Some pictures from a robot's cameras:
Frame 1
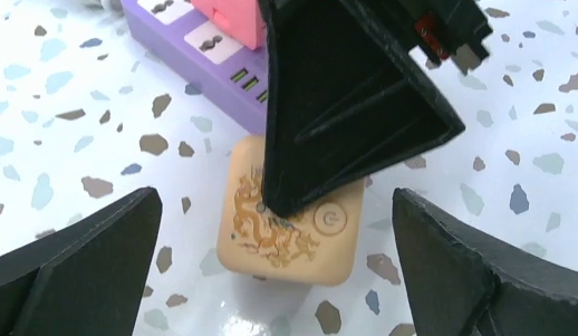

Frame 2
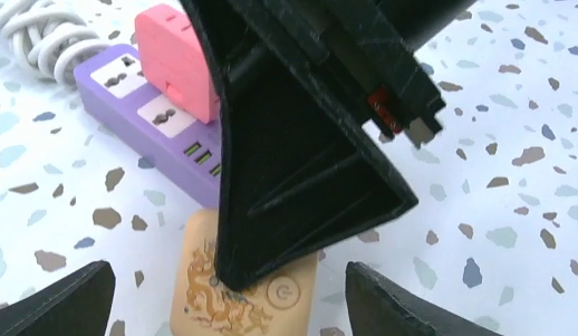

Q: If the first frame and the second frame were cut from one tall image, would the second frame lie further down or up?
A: Up
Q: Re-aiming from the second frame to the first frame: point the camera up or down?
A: Down
